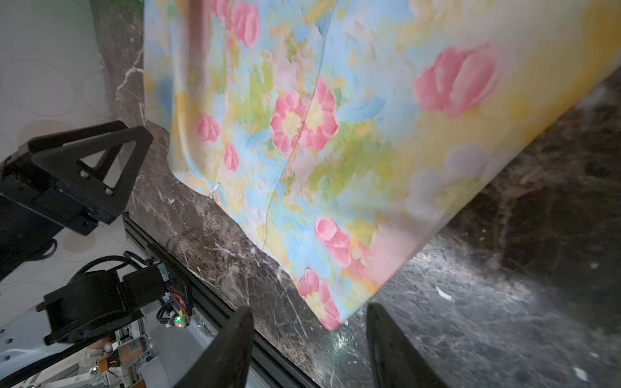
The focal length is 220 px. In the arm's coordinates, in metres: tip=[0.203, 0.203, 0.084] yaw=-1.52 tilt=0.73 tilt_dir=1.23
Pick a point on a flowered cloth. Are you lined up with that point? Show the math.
Flowered cloth: at (343, 115)
Going straight down, the gripper lands at: (366, 261)
Gap right in the image ~ -0.021 m
Gap up in the image ~ 0.084 m
Image right, in the arm's axes = (cos(yaw), sin(yaw)) = (cos(-1.52), sin(-1.52)) = (0.051, -0.999)
Image up, in the arm's axes = (-sin(yaw), cos(yaw)) = (0.999, 0.051)
Move = gap right * image right + gap up * image up = -0.021 * (0.051, -0.999) + 0.084 * (0.999, 0.051) = (0.083, 0.025) m
Target = tip + move = (0.203, 0.203) + (0.083, 0.025) = (0.286, 0.228) m
Length of the move = sqrt(0.083**2 + 0.025**2) = 0.087 m
Lined up (within 0.02 m)? 0.087 >= 0.02, so no
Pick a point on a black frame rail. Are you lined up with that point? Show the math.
Black frame rail: at (275, 368)
Going straight down, the gripper lands at: (366, 261)
Gap right in the image ~ -0.112 m
Gap up in the image ~ -0.175 m
Image right, in the arm's axes = (cos(yaw), sin(yaw)) = (cos(-1.52), sin(-1.52)) = (0.051, -0.999)
Image up, in the arm's axes = (-sin(yaw), cos(yaw)) = (0.999, 0.051)
Move = gap right * image right + gap up * image up = -0.112 * (0.051, -0.999) + (-0.175) * (0.999, 0.051) = (-0.181, 0.103) m
Target = tip + move = (0.203, 0.203) + (-0.181, 0.103) = (0.022, 0.306) m
Length of the move = sqrt((-0.181)**2 + 0.103**2) = 0.208 m
Lined up (within 0.02 m)? 0.208 >= 0.02, so no
